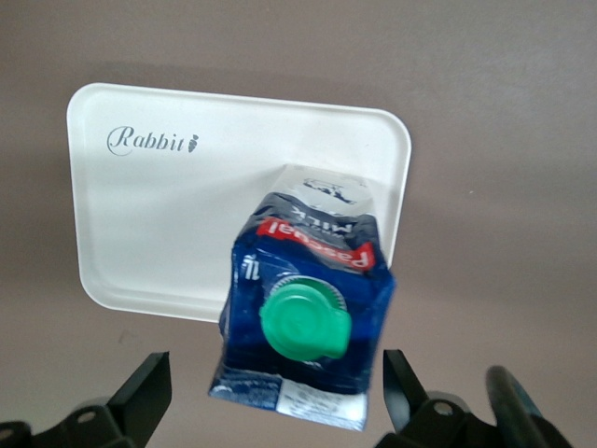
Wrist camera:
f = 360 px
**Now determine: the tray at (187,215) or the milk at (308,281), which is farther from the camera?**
The tray

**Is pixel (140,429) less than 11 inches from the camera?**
Yes

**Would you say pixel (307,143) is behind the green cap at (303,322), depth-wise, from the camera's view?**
Yes

